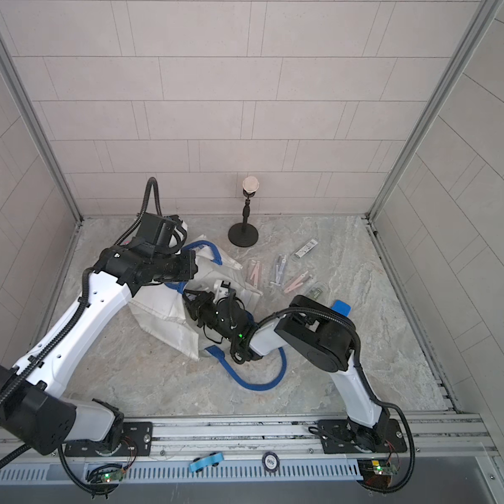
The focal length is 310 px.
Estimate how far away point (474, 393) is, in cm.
77.6
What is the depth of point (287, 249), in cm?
112.5
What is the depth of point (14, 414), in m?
0.422
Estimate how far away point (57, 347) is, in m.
0.421
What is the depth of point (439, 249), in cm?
91.2
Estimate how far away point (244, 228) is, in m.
1.139
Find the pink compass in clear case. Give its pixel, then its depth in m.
(294, 285), 1.016 m
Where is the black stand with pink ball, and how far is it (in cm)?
(244, 234), 115.2 cm
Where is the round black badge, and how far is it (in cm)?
(270, 460), 71.0 cm
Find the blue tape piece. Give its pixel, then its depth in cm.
(217, 457), 70.0 cm
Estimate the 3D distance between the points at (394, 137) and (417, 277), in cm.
45.9
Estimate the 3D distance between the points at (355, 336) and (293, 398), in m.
0.381
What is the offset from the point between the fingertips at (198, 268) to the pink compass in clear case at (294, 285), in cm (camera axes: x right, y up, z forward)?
30.3, -7.7, 25.7
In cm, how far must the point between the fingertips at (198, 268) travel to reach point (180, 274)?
10.1
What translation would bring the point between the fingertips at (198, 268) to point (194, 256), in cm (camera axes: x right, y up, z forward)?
-0.5, 3.3, -9.5
